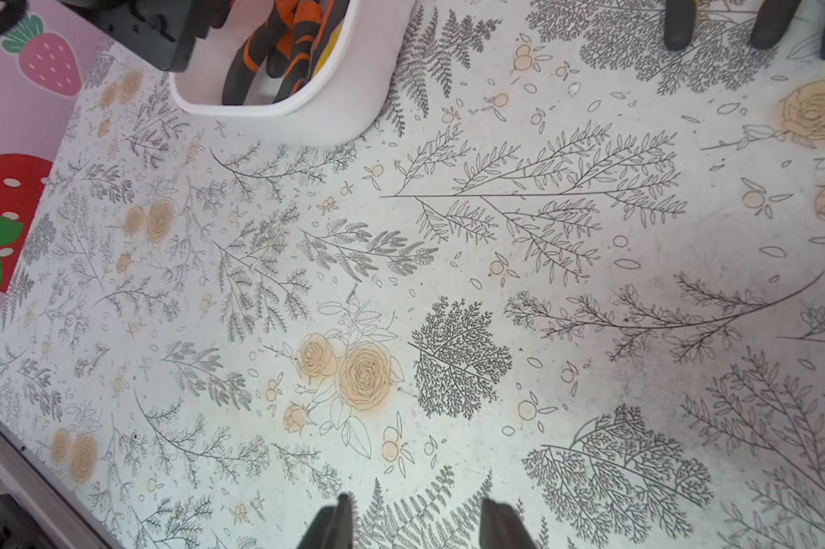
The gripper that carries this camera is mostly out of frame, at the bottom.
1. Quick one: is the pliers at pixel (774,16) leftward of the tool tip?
no
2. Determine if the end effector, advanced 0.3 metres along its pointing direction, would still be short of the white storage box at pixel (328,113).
no
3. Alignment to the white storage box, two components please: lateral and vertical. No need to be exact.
0.05 metres to the left, 0.06 metres up
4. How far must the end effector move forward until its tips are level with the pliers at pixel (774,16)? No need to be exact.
0.16 metres
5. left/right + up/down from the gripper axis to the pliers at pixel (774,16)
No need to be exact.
0.16 metres to the right, 0.11 metres up
